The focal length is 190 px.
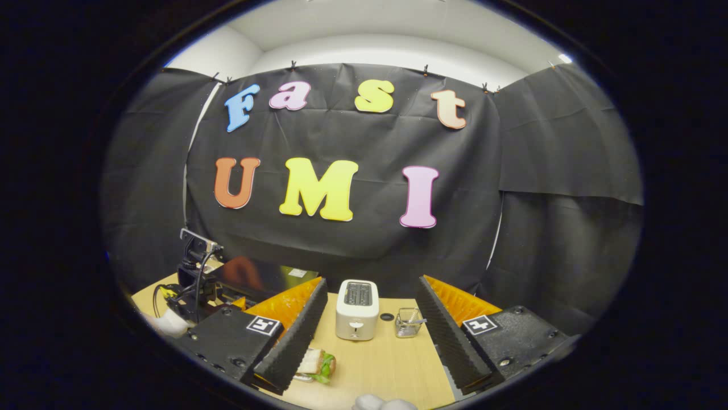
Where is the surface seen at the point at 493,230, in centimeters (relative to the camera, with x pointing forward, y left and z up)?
(76.2, -65.5, -12.7)

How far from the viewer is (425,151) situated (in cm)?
77.6

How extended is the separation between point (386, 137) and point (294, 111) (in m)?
0.500

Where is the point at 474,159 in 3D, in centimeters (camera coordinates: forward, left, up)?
(76.4, -53.8, 28.2)

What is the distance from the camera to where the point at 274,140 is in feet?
2.482

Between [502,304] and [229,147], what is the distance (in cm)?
168.8

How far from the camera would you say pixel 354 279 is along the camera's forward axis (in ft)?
2.617

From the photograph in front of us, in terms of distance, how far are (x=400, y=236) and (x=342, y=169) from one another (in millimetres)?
419

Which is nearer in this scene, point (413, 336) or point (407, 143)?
point (413, 336)

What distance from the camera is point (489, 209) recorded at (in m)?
0.765

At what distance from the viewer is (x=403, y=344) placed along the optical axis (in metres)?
0.417

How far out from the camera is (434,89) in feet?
2.460

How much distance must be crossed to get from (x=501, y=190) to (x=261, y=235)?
123.3 cm

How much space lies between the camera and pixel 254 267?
0.519 metres

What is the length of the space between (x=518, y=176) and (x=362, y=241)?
827mm

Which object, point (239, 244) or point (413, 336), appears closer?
point (413, 336)

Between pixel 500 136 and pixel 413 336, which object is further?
pixel 500 136

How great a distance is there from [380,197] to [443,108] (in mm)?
633

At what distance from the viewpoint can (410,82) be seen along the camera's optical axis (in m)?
0.751

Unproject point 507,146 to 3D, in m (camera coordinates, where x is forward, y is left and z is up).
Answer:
(0.686, -0.745, 0.373)

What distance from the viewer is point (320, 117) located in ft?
2.512
